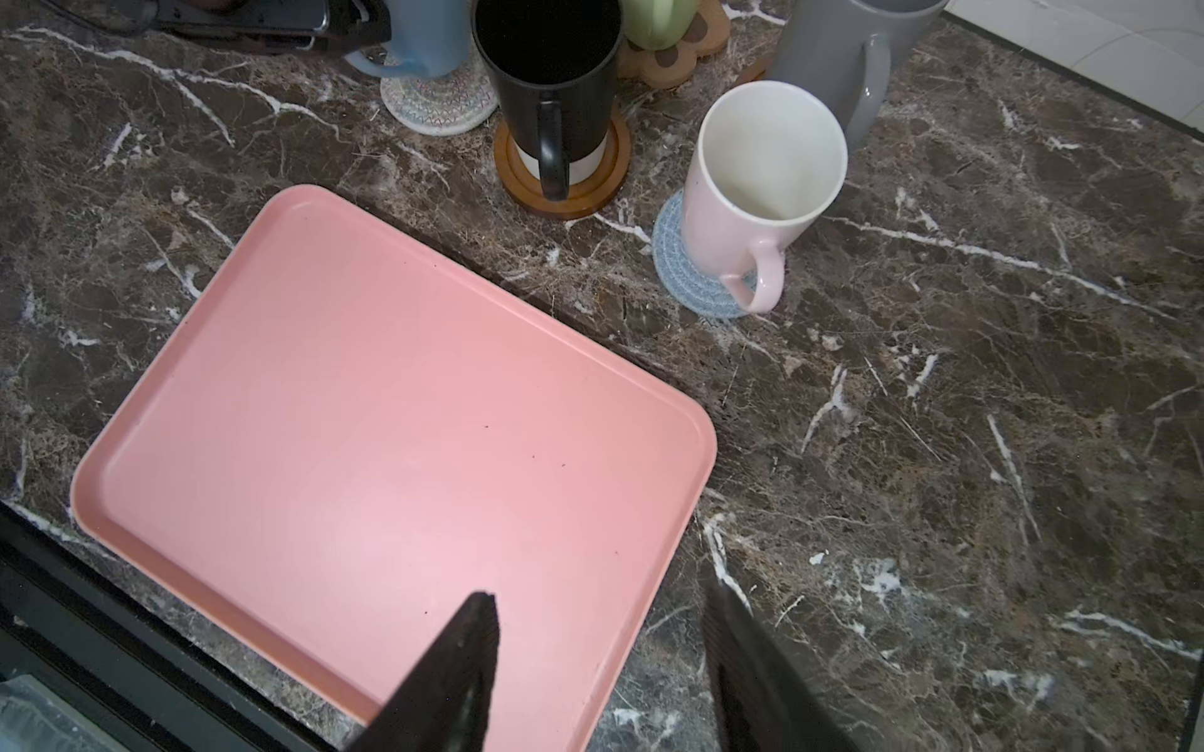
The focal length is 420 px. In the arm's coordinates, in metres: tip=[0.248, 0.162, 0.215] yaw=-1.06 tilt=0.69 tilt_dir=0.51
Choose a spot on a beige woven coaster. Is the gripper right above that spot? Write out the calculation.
Beige woven coaster: pixel (436, 104)
Spot straight below the gripper: (597, 518)
Offset right in the image ≈ -0.133 m
Offset up in the image ≈ 0.307 m
Image right, in the arm's axes = (cos(yaw), sin(yaw)) = (cos(-1.06), sin(-1.06)) = (0.489, -0.872)
Image up, in the arm's axes = (-sin(yaw), cos(yaw)) = (0.872, 0.489)
Move = offset right × image right + offset up × image up = -0.133 × (0.489, -0.872) + 0.307 × (0.872, 0.489) = (0.203, 0.266) m
New position = tip + move = (0.248, 0.162) + (0.203, 0.266) = (0.451, 0.428) m
Distance to move = √(0.203² + 0.266²) = 0.335 m
Lined up (within 0.02 m)? 0.335 ≥ 0.02, so no
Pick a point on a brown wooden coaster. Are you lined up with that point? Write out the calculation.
Brown wooden coaster: pixel (586, 195)
Spot straight below the gripper: (597, 518)
Offset right in the image ≈ -0.008 m
Offset up in the image ≈ 0.227 m
Image right, in the arm's axes = (cos(yaw), sin(yaw)) = (cos(-1.06), sin(-1.06)) = (0.489, -0.872)
Image up, in the arm's axes = (-sin(yaw), cos(yaw)) = (0.872, 0.489)
Move = offset right × image right + offset up × image up = -0.008 × (0.489, -0.872) + 0.227 × (0.872, 0.489) = (0.194, 0.118) m
New position = tip + move = (0.248, 0.162) + (0.194, 0.118) = (0.442, 0.280) m
Distance to move = √(0.194² + 0.118²) = 0.227 m
Lined up (within 0.02 m)? 0.227 ≥ 0.02, so no
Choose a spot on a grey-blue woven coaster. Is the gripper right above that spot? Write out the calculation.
Grey-blue woven coaster: pixel (677, 273)
Spot straight below the gripper: (597, 518)
Offset right in the image ≈ 0.061 m
Offset up in the image ≈ 0.169 m
Image right, in the arm's axes = (cos(yaw), sin(yaw)) = (cos(-1.06), sin(-1.06)) = (0.489, -0.872)
Image up, in the arm's axes = (-sin(yaw), cos(yaw)) = (0.872, 0.489)
Move = offset right × image right + offset up × image up = 0.061 × (0.489, -0.872) + 0.169 × (0.872, 0.489) = (0.177, 0.029) m
New position = tip + move = (0.248, 0.162) + (0.177, 0.029) = (0.425, 0.191) m
Distance to move = √(0.177² + 0.029²) = 0.179 m
Lined up (within 0.02 m)? 0.179 ≥ 0.02, so no
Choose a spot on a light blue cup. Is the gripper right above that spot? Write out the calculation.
Light blue cup: pixel (426, 32)
Spot straight below the gripper: (597, 518)
Offset right in the image ≈ -0.109 m
Offset up in the image ≈ 0.288 m
Image right, in the arm's axes = (cos(yaw), sin(yaw)) = (cos(-1.06), sin(-1.06)) = (0.489, -0.872)
Image up, in the arm's axes = (-sin(yaw), cos(yaw)) = (0.872, 0.489)
Move = offset right × image right + offset up × image up = -0.109 × (0.489, -0.872) + 0.288 × (0.872, 0.489) = (0.198, 0.236) m
New position = tip + move = (0.248, 0.162) + (0.198, 0.236) = (0.446, 0.398) m
Distance to move = √(0.198² + 0.236²) = 0.308 m
Lined up (within 0.02 m)? 0.308 ≥ 0.02, so no
